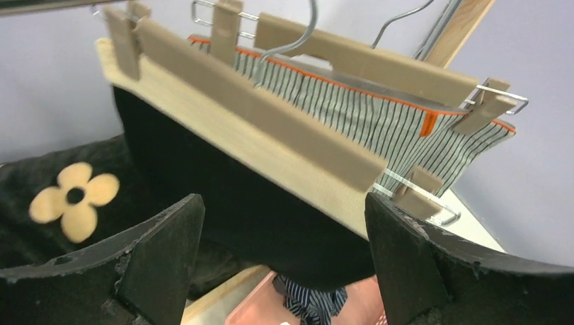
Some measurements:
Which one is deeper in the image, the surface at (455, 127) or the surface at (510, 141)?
the surface at (510, 141)
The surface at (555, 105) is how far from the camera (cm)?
62.9 cm
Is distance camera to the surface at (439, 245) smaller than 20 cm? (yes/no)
yes
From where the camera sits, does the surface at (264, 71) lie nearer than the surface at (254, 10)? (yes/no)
yes
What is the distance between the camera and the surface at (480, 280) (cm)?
6.0 cm
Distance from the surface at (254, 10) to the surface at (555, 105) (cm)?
64.1 cm
